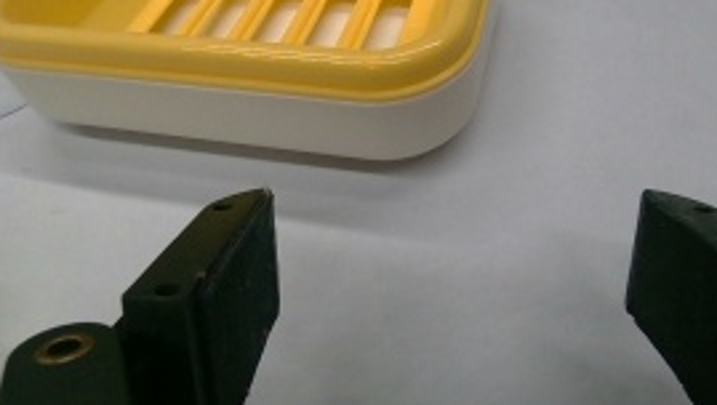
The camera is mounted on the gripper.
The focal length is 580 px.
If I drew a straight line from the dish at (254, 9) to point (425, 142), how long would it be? approximately 83 millimetres
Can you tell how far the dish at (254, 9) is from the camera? approximately 185 millimetres
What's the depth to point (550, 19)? approximately 178 millimetres
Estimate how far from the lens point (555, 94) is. approximately 158 millimetres
